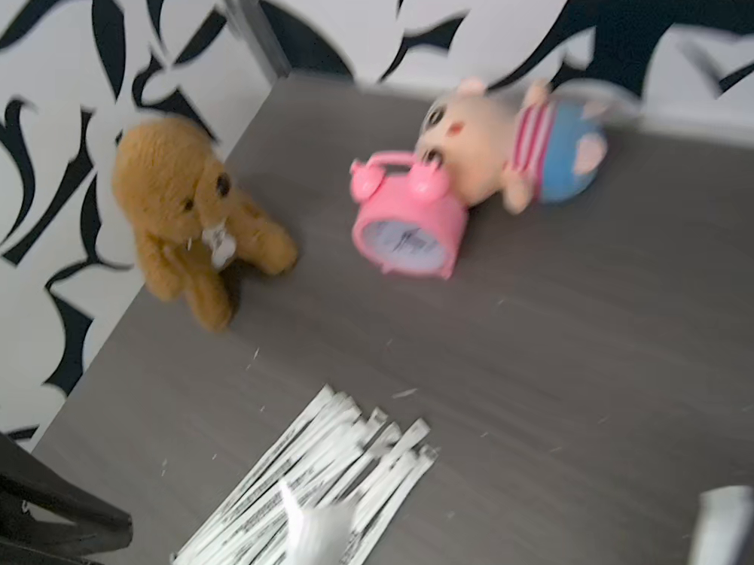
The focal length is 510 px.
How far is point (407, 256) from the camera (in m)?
0.52
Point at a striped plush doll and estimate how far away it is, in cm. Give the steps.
Location: (528, 154)
Opposite edges: (418, 141), (605, 151)
Size in the image = √((605 - 418)² + (151 - 141)²) = 187 px
Physical size ≈ 16.6 cm
Depth = focal length · physical size / size in the image = 510 · 16.6 / 187 = 45.3 cm
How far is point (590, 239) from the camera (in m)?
0.48
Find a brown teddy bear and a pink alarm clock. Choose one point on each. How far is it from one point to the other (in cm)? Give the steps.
Brown teddy bear: pixel (196, 220), depth ≈ 50.5 cm
Pink alarm clock: pixel (407, 232), depth ≈ 48.8 cm
Difference in the image plane ≈ 20.8 cm
Depth difference = 50.5 - 48.8 = 1.7 cm
Distance = √(difference in the image plane² + depth difference²) = √(20.8² + 1.7²) = 20.9 cm
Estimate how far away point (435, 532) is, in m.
0.43
